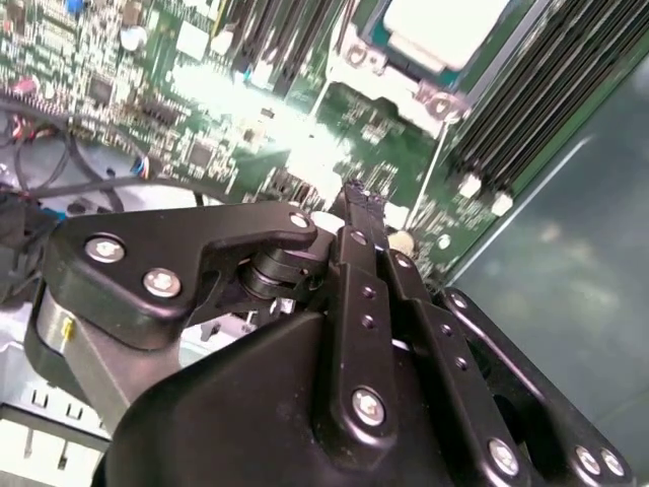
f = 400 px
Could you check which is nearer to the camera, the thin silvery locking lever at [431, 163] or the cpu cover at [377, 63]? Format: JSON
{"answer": "cpu cover"}
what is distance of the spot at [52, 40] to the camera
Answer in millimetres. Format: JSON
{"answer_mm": 195}
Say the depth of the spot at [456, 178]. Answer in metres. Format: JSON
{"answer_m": 0.199}
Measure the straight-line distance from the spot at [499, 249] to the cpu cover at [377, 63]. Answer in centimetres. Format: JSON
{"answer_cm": 12.0}
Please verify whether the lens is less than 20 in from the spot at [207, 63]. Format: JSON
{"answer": true}
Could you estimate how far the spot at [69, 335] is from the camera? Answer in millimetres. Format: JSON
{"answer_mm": 70}
